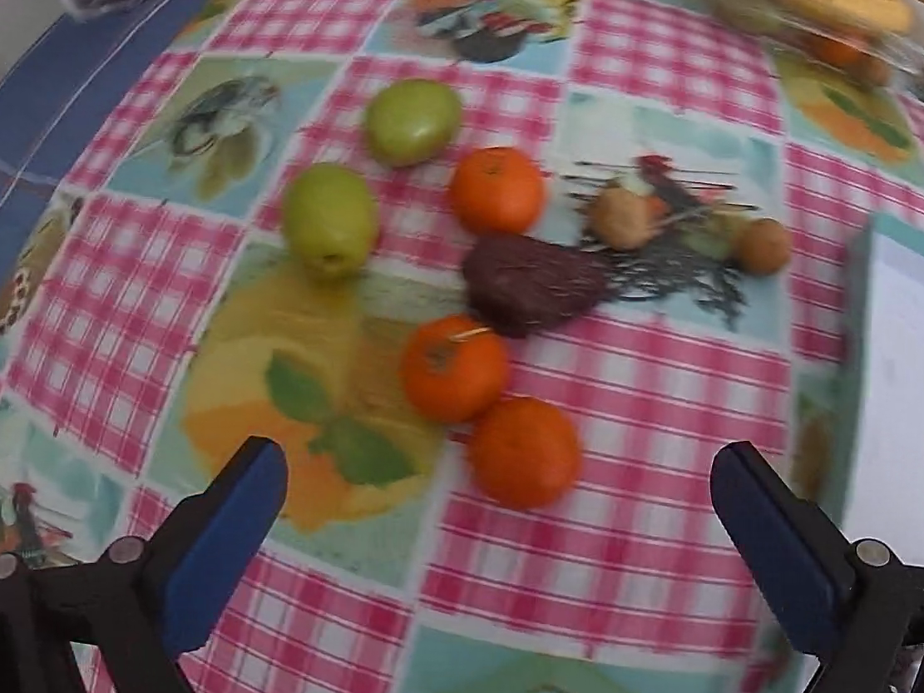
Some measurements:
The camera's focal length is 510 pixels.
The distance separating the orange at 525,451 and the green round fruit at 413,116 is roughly 14.1 centimetres.
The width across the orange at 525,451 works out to 3.4 centimetres.
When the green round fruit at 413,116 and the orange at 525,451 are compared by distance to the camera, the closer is the orange.
